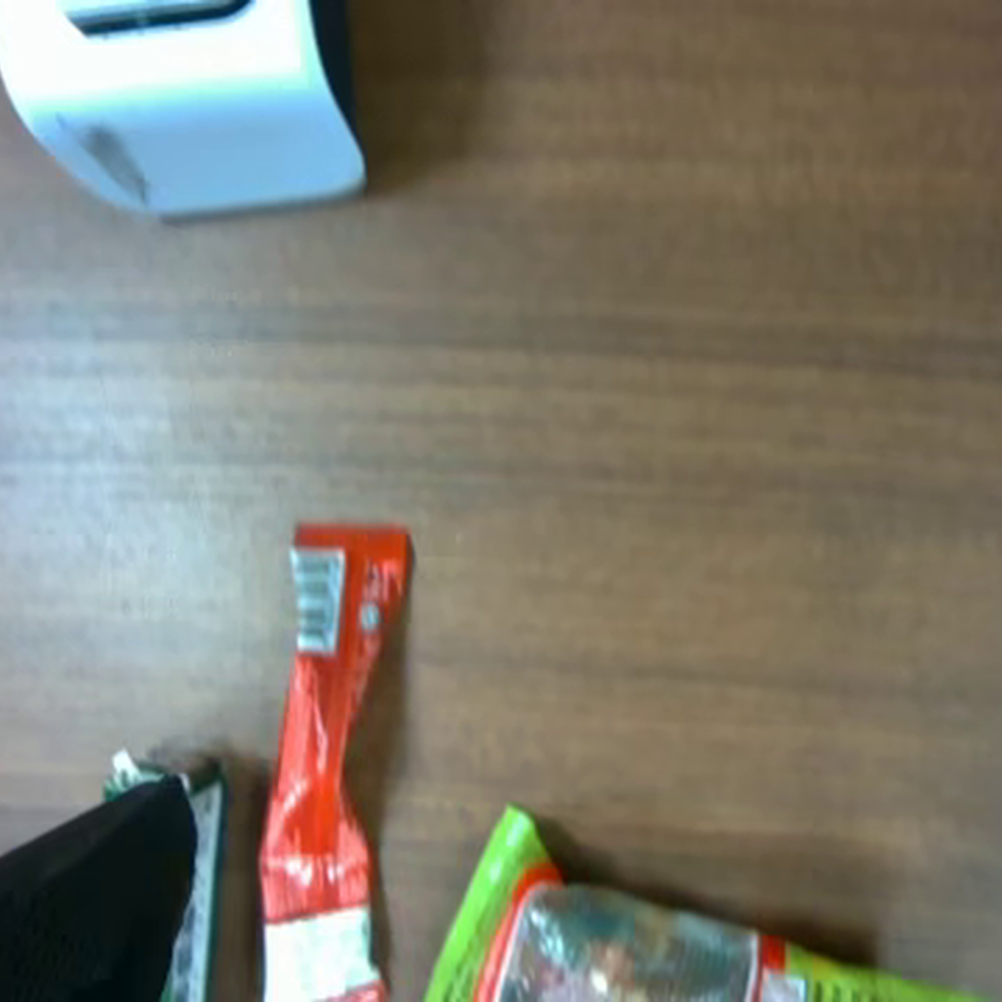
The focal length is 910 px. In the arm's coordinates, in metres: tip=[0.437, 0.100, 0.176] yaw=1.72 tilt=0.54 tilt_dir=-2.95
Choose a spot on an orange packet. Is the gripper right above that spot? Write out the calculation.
Orange packet: at (315, 867)
Where the gripper would land: (643, 676)
Offset right in the picture: about -0.097 m
Offset up in the picture: about -0.056 m
Picture right, in the arm's axes = (cos(yaw), sin(yaw)) = (cos(1.72), sin(1.72)) = (-0.149, 0.989)
Picture up, in the arm's axes = (-sin(yaw), cos(yaw)) = (-0.989, -0.149)
Move = offset right * picture right + offset up * picture up = -0.097 * (-0.149, 0.989) + (-0.056) * (-0.989, -0.149) = (0.070, -0.088) m
New position = tip + move = (0.437, 0.100) + (0.070, -0.088) = (0.507, 0.012) m
Distance to move = sqrt(0.070^2 + (-0.088)^2) = 0.112 m
Lined up (within 0.02 m)? 0.112 >= 0.02, so no
